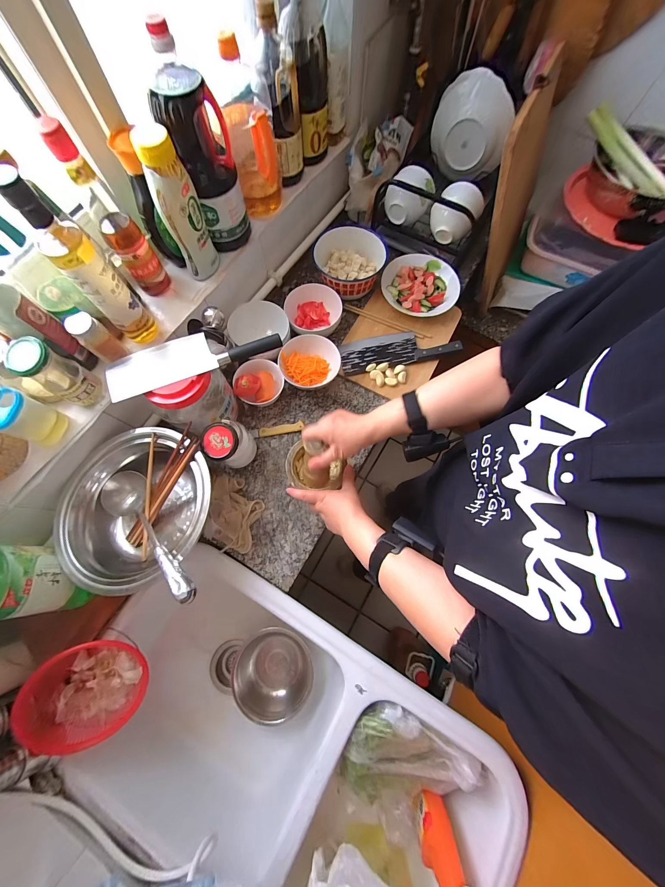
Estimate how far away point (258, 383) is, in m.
0.627
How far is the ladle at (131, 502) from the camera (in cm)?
49.8
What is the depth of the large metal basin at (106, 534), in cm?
54.3
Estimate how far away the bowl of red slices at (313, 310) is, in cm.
71.1
